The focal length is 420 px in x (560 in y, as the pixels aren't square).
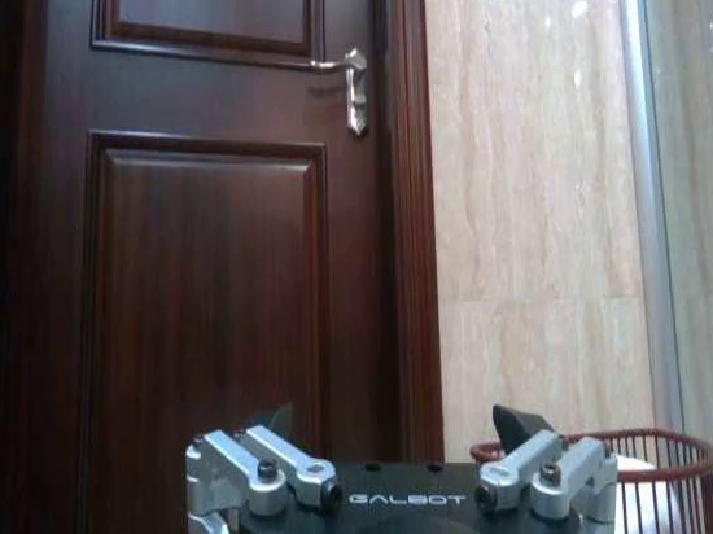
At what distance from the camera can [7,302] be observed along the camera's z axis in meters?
0.73

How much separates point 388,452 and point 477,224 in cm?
38.2

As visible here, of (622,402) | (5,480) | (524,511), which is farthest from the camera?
(622,402)

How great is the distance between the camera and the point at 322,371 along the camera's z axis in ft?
2.74

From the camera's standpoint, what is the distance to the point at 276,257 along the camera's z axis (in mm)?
843

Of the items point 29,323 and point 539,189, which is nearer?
point 29,323

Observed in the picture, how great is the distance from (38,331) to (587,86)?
3.807 ft

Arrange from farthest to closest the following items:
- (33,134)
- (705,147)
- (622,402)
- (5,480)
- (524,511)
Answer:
1. (705,147)
2. (622,402)
3. (33,134)
4. (5,480)
5. (524,511)

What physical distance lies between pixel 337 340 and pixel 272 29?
0.51 m

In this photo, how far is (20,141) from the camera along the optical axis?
0.77 metres

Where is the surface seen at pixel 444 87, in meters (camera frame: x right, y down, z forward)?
(0.180, -0.275, 0.854)

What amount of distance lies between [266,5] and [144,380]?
614mm

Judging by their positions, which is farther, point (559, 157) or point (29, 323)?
point (559, 157)

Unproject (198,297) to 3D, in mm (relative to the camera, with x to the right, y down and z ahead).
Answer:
(-295, 43, 804)

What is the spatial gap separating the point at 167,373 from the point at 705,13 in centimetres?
140.8

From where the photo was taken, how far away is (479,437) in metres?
0.77

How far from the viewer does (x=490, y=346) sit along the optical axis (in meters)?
0.80

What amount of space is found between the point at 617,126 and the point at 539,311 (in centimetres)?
40.1

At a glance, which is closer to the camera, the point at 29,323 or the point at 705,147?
the point at 29,323

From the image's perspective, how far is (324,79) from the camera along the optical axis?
0.91 metres

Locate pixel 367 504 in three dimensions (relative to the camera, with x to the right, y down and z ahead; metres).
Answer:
(0.003, 0.051, 0.119)

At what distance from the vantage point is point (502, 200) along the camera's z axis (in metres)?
0.85

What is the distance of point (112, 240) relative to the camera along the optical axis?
78.4 centimetres
